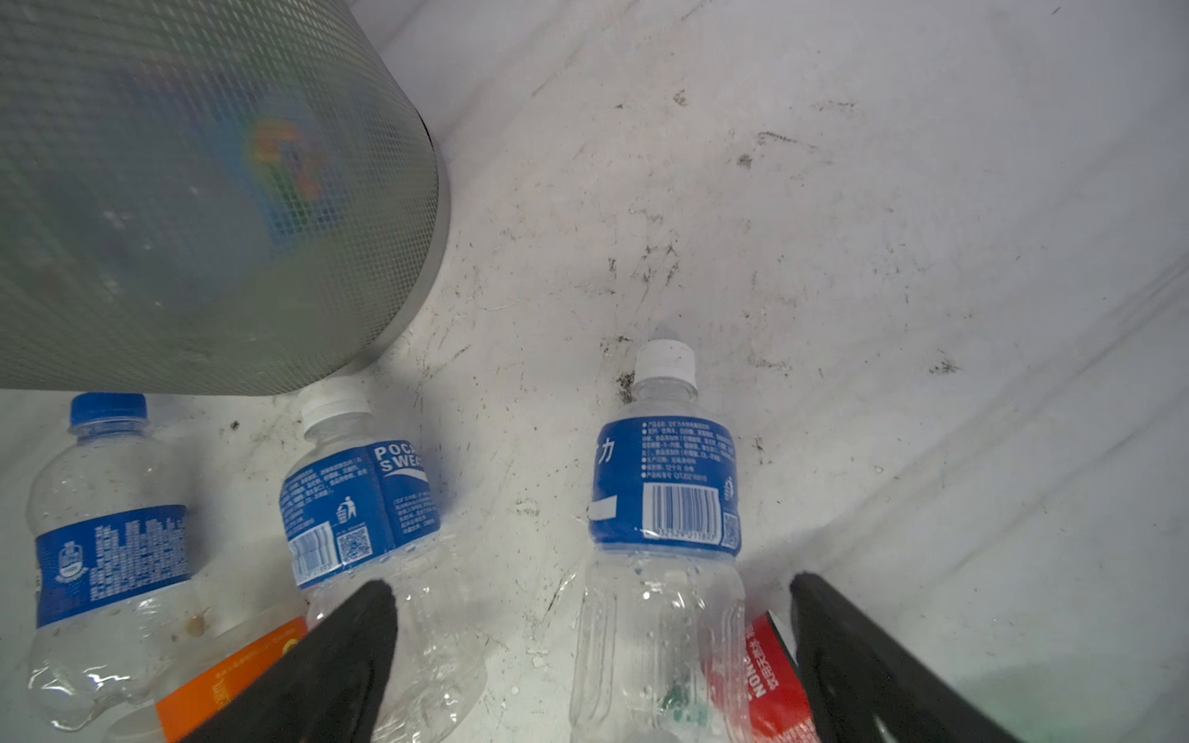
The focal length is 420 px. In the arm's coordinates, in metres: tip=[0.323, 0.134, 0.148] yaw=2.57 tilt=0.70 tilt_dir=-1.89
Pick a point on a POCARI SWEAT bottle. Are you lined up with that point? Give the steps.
POCARI SWEAT bottle: pixel (675, 512)
Going straight down, the gripper lands at: (619, 539)
Gap right in the picture ~ 0.021 m
Gap up in the picture ~ 0.010 m
Picture right, in the arm's axes = (cos(yaw), sin(yaw)) = (cos(2.57), sin(2.57)) = (-0.841, 0.541)
Picture up, in the arm's axes = (-sin(yaw), cos(yaw)) = (-0.541, -0.841)
Move = gap right * picture right + gap up * picture up = 0.021 * (-0.841, 0.541) + 0.010 * (-0.541, -0.841) = (-0.023, 0.003) m
Target = tip + move = (0.323, 0.134) + (-0.023, 0.003) = (0.300, 0.137) m
Distance to move = sqrt((-0.023)**2 + 0.003**2) = 0.023 m
Lined up (within 0.02 m)? 0.023 >= 0.02, so no
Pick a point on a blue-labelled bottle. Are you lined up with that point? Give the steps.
Blue-labelled bottle: pixel (117, 599)
Going straight down, the gripper lands at: (619, 539)
Gap right in the picture ~ -0.256 m
Gap up in the picture ~ -0.036 m
Picture right, in the arm's axes = (cos(yaw), sin(yaw)) = (cos(2.57), sin(2.57)) = (-0.841, 0.541)
Picture up, in the arm's axes = (-sin(yaw), cos(yaw)) = (-0.541, -0.841)
Move = gap right * picture right + gap up * picture up = -0.256 * (-0.841, 0.541) + (-0.036) * (-0.541, -0.841) = (0.235, -0.108) m
Target = tip + move = (0.323, 0.134) + (0.235, -0.108) = (0.558, 0.026) m
Distance to move = sqrt(0.235**2 + (-0.108)**2) = 0.259 m
Lined up (within 0.02 m)? 0.259 >= 0.02, so no
